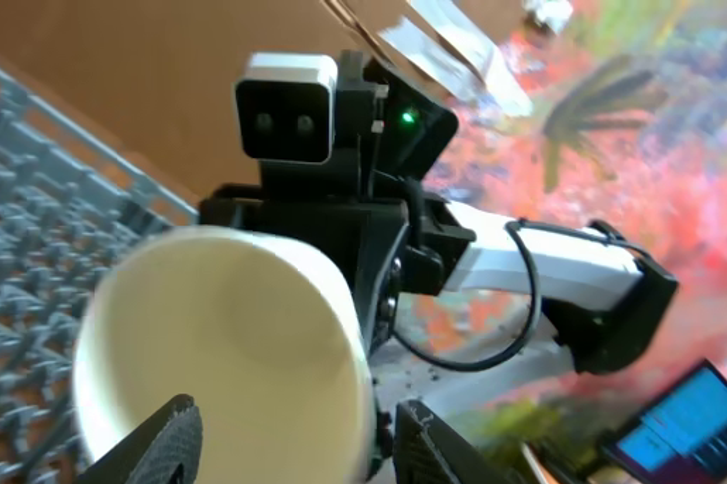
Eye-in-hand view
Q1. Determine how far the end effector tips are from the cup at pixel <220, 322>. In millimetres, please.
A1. Straight-line range from the fingertips to the cup at pixel <220, 322>: 32 mm.

